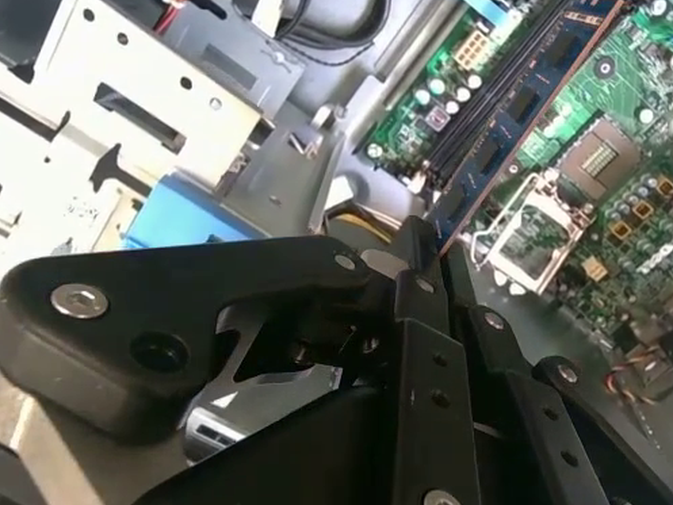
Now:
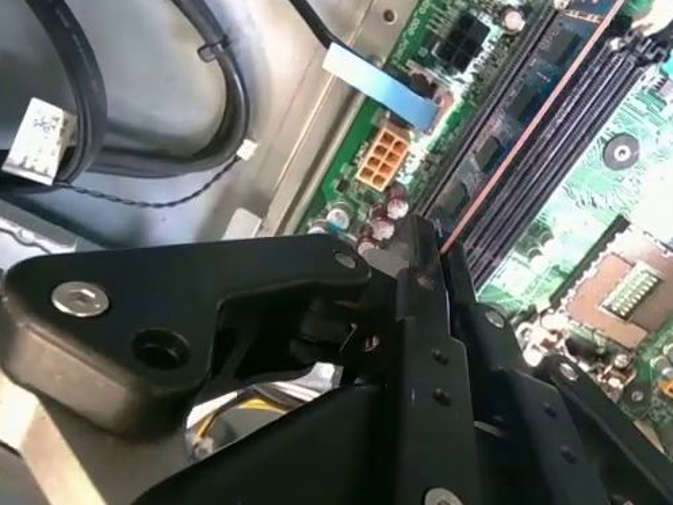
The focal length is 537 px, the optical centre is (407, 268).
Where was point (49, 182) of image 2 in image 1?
[272, 35]
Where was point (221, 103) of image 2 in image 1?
[368, 7]
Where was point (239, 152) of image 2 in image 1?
[374, 39]
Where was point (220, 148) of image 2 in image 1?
[365, 34]
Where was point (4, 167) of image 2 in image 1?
[249, 23]
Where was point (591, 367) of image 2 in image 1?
[569, 209]
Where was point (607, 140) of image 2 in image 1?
[597, 59]
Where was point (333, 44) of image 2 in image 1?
out of view
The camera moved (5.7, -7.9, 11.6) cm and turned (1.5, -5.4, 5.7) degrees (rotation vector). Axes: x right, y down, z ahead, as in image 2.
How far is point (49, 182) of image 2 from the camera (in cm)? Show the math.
In image 1: (272, 35)
Lens distortion: small
With the camera's turn undone = (272, 35) rotated by (-1.5, 5.4, -5.7) degrees = (305, 68)
Shift in x = 305 − 49 = 256 px
Pixels from centre = 305 − 407 = -102 px
Depth = (focal length × move right − pixels from centre × move ahead) ÷ shift = (537 × 5.7 − (-102) × 11.6) ÷ 256 = (3060.9 − (-1183.2)) ÷ 256 = 4244.1 ÷ 256 = 16.6 cm
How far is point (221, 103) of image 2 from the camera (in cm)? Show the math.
In image 1: (368, 7)
Lens distortion: small
With the camera's turn undone = (368, 7) rotated by (-1.5, 5.4, -5.7) degrees = (394, 28)
Shift in x = 394 − 221 = 173 px
Pixels from centre = 394 − 407 = -13 px
Depth = (focal length × move right − pixels from centre × move ahead) ÷ shift = (537 × 5.7 − (-13) × 11.6) ÷ 173 = (3060.9 − (-150.8)) ÷ 173 = 3211.7 ÷ 173 = 18.6 cm
